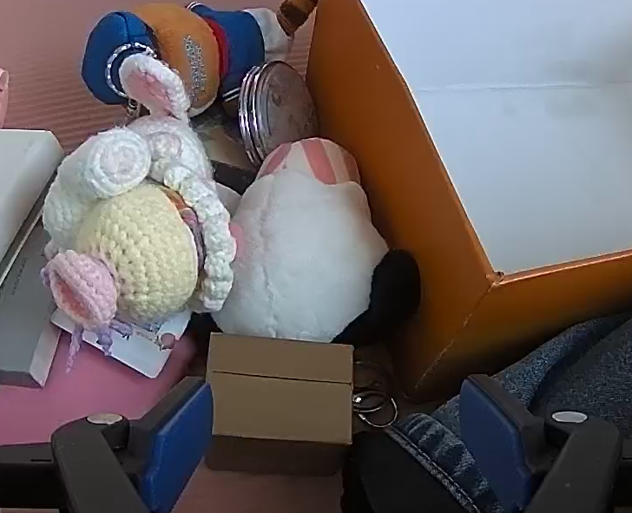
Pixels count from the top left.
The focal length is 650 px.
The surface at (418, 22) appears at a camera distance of 375 mm.
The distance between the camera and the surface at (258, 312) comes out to 265 mm.
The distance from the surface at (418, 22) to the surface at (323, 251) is 188 mm.
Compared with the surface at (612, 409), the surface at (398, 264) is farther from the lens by 66 mm.
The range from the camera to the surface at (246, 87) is 332 mm.
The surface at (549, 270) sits 221 mm from the camera.
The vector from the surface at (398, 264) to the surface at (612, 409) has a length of 107 mm.
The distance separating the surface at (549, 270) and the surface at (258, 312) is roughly 117 mm.
